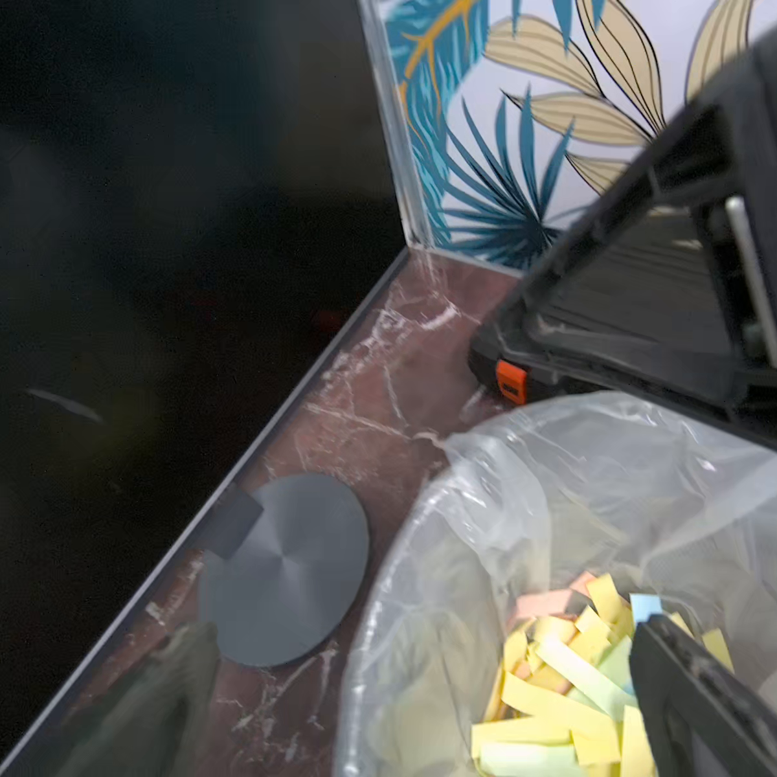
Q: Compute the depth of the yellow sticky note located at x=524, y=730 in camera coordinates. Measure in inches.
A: 11.3 inches
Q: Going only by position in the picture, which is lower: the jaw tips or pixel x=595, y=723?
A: pixel x=595, y=723
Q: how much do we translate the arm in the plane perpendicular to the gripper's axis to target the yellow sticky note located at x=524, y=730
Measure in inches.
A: right: 2.7 inches and down: 9.1 inches
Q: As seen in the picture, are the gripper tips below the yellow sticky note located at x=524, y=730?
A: no
